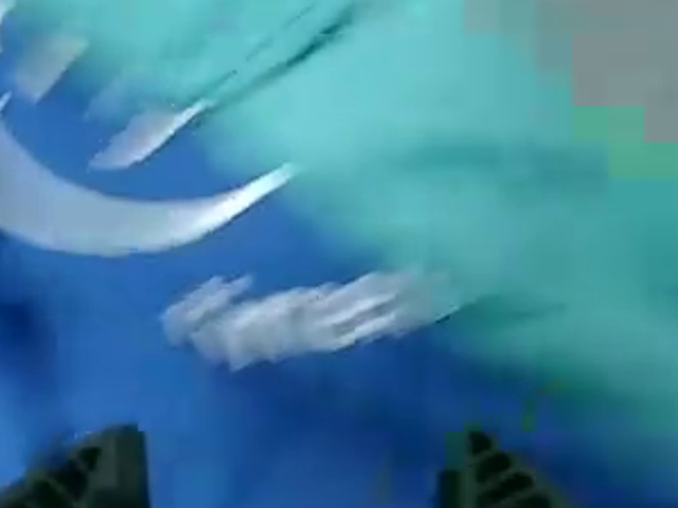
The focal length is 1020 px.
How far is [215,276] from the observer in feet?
0.84

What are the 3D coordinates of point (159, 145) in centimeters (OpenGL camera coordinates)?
(-4.7, 2.8, -26.3)

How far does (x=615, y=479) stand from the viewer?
0.897 ft

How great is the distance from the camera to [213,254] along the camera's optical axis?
0.26 meters

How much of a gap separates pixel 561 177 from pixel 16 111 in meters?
0.14

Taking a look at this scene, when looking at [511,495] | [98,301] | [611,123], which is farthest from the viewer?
[611,123]

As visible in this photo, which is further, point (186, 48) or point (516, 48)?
point (516, 48)

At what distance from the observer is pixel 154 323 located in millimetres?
253

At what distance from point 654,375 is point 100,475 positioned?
0.597ft

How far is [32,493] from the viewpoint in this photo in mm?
114

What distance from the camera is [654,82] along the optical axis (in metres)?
0.34

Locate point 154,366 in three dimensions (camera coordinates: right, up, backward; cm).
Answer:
(-4.6, -2.8, -25.0)

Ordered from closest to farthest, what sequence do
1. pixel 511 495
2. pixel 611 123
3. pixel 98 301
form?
pixel 511 495
pixel 98 301
pixel 611 123

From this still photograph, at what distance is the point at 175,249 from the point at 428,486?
9.0cm

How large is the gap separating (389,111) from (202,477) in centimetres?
10.2

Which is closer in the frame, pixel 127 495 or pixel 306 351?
pixel 127 495

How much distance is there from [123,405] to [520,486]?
5.69 inches

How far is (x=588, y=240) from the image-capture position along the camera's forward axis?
0.976 feet

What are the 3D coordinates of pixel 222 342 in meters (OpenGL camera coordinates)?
(-0.029, -0.022, -0.253)

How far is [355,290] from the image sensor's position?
0.827 feet

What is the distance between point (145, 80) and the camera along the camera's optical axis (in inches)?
10.40

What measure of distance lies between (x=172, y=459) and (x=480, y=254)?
0.300ft

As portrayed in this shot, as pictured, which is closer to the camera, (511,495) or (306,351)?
(511,495)
